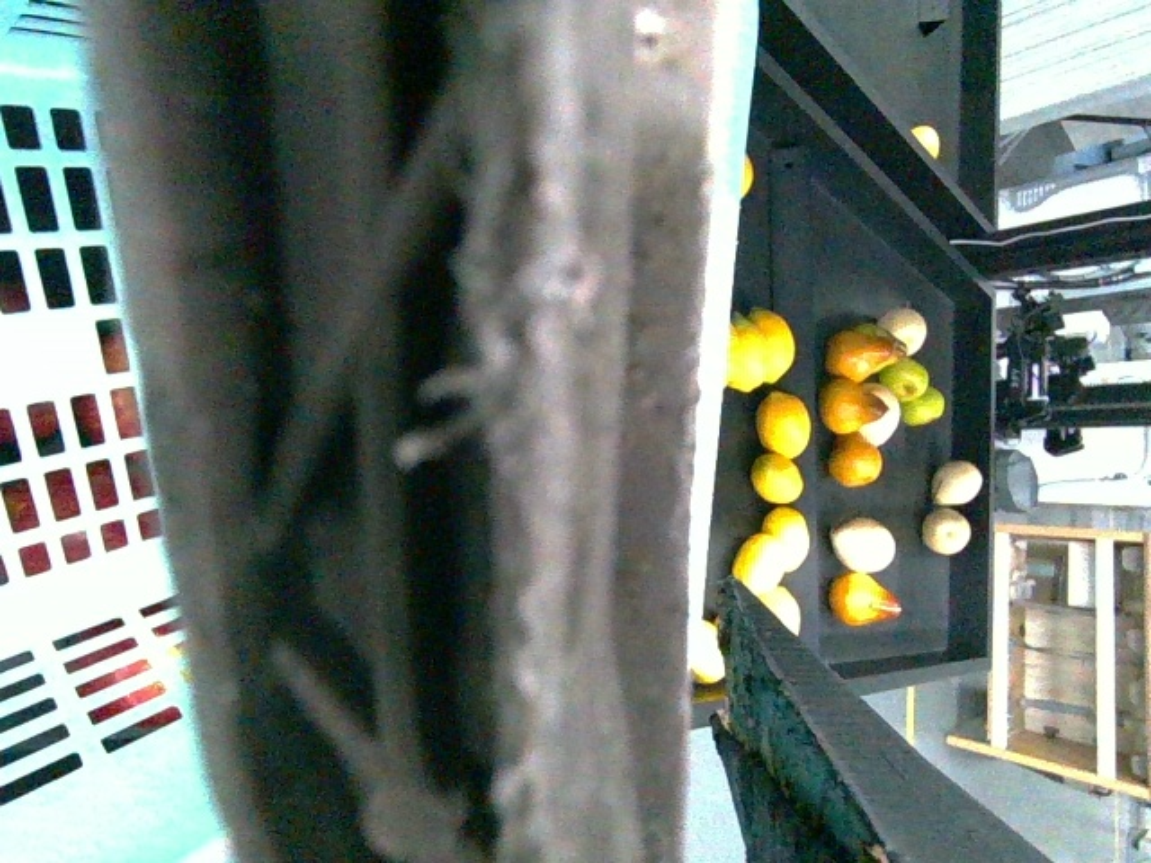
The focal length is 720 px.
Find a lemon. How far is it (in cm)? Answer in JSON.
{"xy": [777, 480], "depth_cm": 86.8}
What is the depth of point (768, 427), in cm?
87.2
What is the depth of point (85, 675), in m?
0.26
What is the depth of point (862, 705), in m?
0.07
